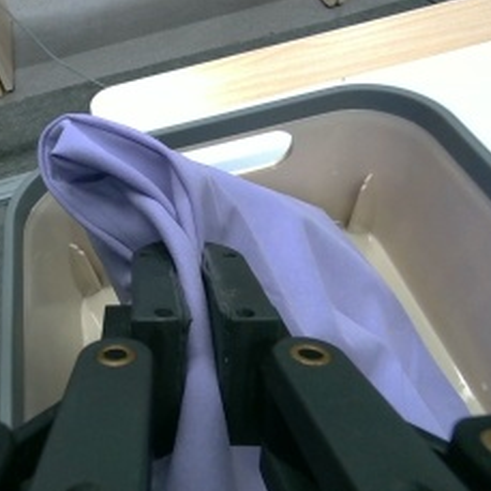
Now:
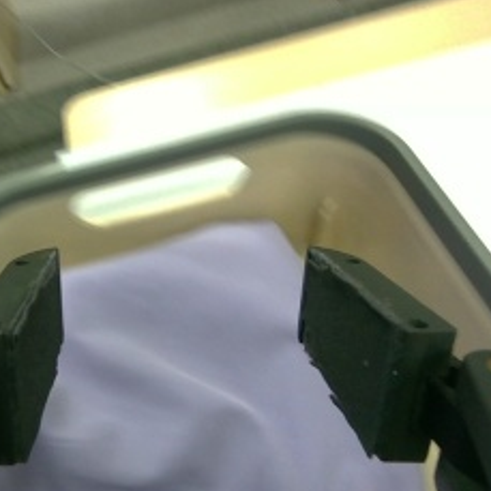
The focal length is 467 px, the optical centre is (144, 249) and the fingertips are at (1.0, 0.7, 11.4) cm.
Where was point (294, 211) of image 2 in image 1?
[332, 185]
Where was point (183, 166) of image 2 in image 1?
[237, 135]
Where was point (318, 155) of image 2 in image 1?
[358, 128]
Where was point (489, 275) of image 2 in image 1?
out of view
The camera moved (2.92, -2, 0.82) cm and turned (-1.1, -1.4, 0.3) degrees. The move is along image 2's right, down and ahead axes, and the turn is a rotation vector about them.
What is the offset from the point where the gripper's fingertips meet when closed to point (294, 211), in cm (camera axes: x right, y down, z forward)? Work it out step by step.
Same point in image 1: (332, 185)
Lens distortion: small
Corrected for the turn = (332, 185) rotated by (1.1, 1.4, -0.3) degrees = (346, 174)
Parallax in x = 346 − 294 = 52 px
Pixels from centre = 346 − 144 = 202 px
Depth = (focal length × move right − pixels from centre × move ahead) / parallax = (467 × 2.92 − 202 × 0.82) / 52 = (1363.64 − 165.64) / 52 = 1198 / 52 = 23.0 cm
Right of the camera = (x − centre x) × depth / focal length = (294 − 144) × 23.0 / 467 = 7.4 cm
Down from the camera = (y − centre y) × depth / focal length = (211 − 249) × 23.0 / 467 = -1.9 cm
Offset = (right, down, depth) − fingertips = (7.4, -1.9, 23.0) − (1.0, 0.7, 11.4) = (6.4, -2.6, 11.6) cm
Between the fingers? no
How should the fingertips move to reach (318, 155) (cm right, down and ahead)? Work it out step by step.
Same point in image 1: (358, 128)
Lens distortion: small
Corrected for the turn = (358, 128) rotated by (1.1, 1.4, -0.3) degrees = (372, 116)
Parallax in x = 372 − 318 = 54 px
Pixels from centre = 372 − 144 = 228 px
Depth = (focal length × move right − pixels from centre × move ahead) / parallax = (467 × 2.92 − 228 × 0.82) / 54 = (1363.64 − 186.96) / 54 = 1176.68 / 54 = 21.8 cm
Right of the camera = (x − centre x) × depth / focal length = (318 − 144) × 21.8 / 467 = 8.1 cm
Down from the camera = (y − centre y) × depth / focal length = (155 − 249) × 21.8 / 467 = -4.4 cm
Offset = (right, down, depth) − fingertips = (8.1, -4.4, 21.8) − (1.0, 0.7, 11.4) = (7.1, -5.1, 10.4) cm
Between the fingers? no
